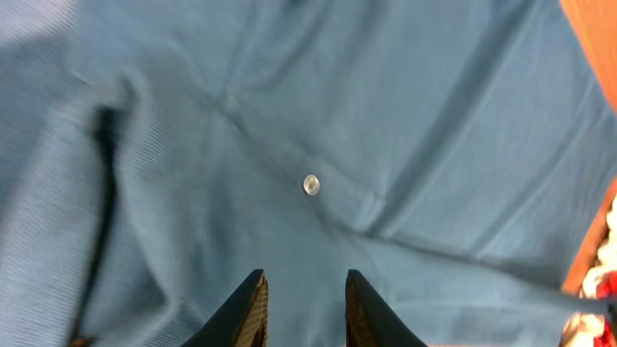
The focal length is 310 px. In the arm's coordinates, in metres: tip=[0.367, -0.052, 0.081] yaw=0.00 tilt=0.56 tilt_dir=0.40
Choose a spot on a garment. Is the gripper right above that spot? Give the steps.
Garment: at (427, 101)
Going straight down, the gripper lands at: (221, 197)
Offset right in the image ≈ 0.161 m
Offset up in the image ≈ 0.053 m
Image right, in the arm's axes = (cos(yaw), sin(yaw)) = (cos(0.00), sin(0.00)) = (1.000, 0.000)
Image up, in the arm's axes = (-sin(yaw), cos(yaw)) = (0.000, 1.000)
Move = offset right · image right + offset up · image up = 0.161 · (1.000, 0.000) + 0.053 · (0.000, 1.000) = (0.161, 0.053) m
Goal = tip + move = (0.367, -0.052) + (0.161, 0.053) = (0.528, 0.001) m
Distance to move = √(0.161² + 0.053²) = 0.169 m
Lined up (within 0.02 m)? 0.169 ≥ 0.02, so no
